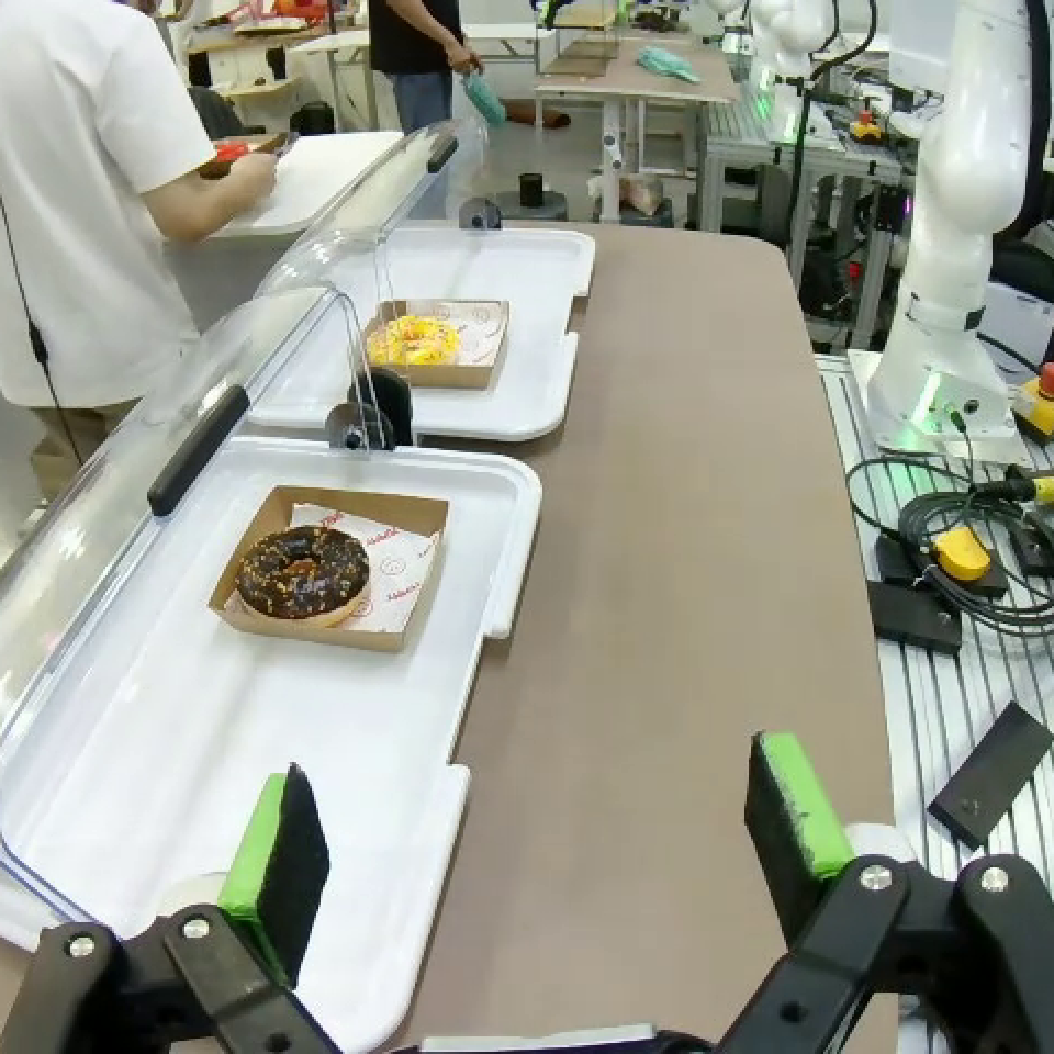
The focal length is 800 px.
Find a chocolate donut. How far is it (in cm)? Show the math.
Pixel: (301, 574)
Opposite edges: (236, 573), (367, 573)
Span in the image = 367 - 236 = 131 px
Actual span ≈ 9.1 cm
Distance = focal length * actual span / span in the image = 800 * 9.1 / 131 = 55.6 cm
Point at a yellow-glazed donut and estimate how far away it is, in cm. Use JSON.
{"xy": [413, 337], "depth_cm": 76.6}
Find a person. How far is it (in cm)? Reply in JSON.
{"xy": [71, 176], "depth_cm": 80.2}
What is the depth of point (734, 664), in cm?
50.2
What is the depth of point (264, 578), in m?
0.532
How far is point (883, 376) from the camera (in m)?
0.923
